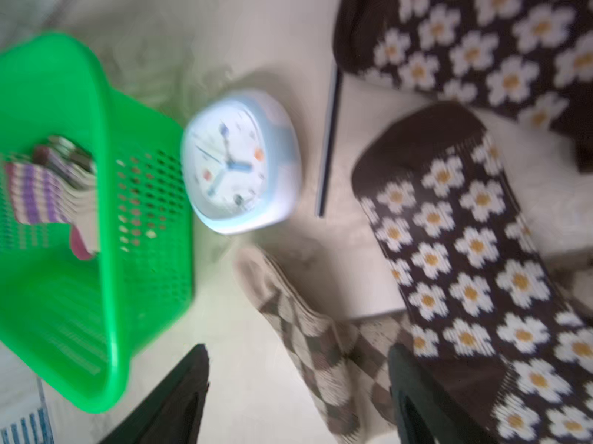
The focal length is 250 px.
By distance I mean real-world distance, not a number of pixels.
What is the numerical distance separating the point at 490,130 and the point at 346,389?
7.01 inches

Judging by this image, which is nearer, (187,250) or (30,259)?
(187,250)

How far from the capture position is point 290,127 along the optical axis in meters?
0.18

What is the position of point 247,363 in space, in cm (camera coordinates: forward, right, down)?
(25.0, -4.9, 13.1)

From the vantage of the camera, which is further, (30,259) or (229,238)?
(30,259)

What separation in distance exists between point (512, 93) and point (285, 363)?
0.24 m

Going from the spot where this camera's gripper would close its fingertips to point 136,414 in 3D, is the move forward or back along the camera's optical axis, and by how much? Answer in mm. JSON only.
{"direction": "back", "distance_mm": 31}

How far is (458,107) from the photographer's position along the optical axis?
0.477ft

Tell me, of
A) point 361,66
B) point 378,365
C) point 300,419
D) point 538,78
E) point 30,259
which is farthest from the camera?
point 30,259

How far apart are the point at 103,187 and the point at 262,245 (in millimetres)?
120

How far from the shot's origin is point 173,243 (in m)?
0.23

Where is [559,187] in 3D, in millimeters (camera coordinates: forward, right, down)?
(132, 141, -17)

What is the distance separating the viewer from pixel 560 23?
12.2cm

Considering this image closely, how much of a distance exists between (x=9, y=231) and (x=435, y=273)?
1.794 feet

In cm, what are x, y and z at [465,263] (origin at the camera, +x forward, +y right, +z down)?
(15.3, 10.3, 2.4)

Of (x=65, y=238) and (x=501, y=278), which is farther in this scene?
(x=65, y=238)

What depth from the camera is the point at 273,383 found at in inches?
9.33

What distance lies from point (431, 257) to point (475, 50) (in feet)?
0.38

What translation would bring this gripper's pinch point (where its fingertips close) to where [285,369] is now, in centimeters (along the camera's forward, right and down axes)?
(13.3, -1.2, 7.5)

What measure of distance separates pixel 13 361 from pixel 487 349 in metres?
0.86

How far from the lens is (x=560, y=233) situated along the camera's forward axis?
0.441 feet

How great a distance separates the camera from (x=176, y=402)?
2.86 inches

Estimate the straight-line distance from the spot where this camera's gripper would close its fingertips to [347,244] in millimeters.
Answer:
106

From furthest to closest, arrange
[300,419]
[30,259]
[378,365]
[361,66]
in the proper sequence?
[30,259]
[300,419]
[378,365]
[361,66]

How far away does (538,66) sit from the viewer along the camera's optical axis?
4.97 inches

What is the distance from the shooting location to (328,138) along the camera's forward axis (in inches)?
7.31

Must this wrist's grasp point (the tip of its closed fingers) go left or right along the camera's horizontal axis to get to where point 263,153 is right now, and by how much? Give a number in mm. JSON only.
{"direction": "left", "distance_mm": 24}
